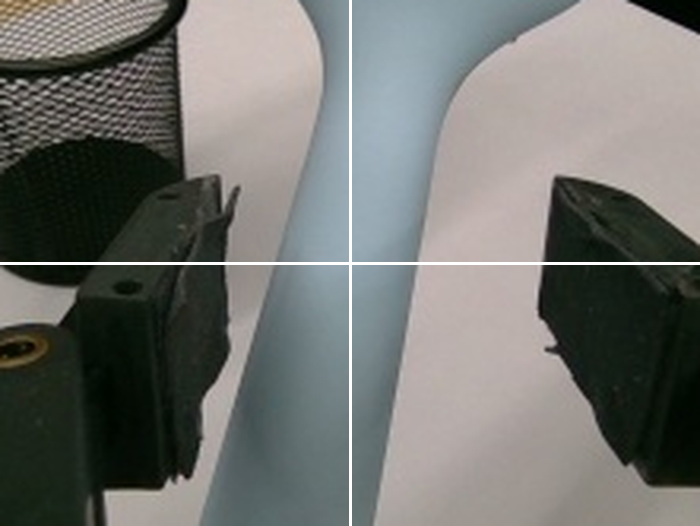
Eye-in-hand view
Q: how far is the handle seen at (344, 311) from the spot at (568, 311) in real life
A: 33 mm
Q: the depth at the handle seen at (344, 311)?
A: 105 mm
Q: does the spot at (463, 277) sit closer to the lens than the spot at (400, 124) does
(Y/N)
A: N
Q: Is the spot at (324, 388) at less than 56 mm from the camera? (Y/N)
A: N
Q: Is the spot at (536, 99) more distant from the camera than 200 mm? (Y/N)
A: Y
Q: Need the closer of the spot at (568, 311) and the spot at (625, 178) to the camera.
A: the spot at (568, 311)
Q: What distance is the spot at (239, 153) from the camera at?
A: 321 mm
